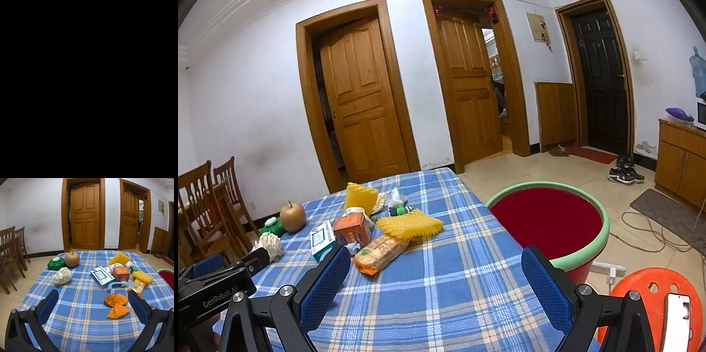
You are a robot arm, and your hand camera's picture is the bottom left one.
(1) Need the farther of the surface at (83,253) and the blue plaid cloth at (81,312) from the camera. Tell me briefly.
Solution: Looks like the surface at (83,253).
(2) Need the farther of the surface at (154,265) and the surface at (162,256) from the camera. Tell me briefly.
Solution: Looks like the surface at (162,256).
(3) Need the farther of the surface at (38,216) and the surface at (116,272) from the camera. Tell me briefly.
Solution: Looks like the surface at (38,216).
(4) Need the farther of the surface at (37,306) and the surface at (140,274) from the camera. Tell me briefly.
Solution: Looks like the surface at (140,274).
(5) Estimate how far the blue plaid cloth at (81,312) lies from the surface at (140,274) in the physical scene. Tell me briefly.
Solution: About 23.1cm apart.
